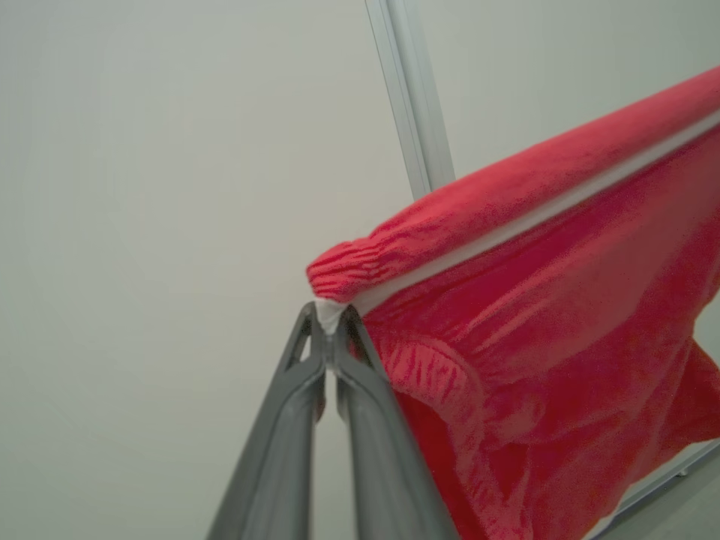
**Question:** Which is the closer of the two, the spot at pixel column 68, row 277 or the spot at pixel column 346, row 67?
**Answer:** spot at pixel column 68, row 277

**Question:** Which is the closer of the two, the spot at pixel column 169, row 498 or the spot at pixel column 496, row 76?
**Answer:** spot at pixel column 169, row 498

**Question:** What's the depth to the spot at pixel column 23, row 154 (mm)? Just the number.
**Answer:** 322

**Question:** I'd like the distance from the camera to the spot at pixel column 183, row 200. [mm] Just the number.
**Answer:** 388

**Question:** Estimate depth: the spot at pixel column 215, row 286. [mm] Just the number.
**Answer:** 403

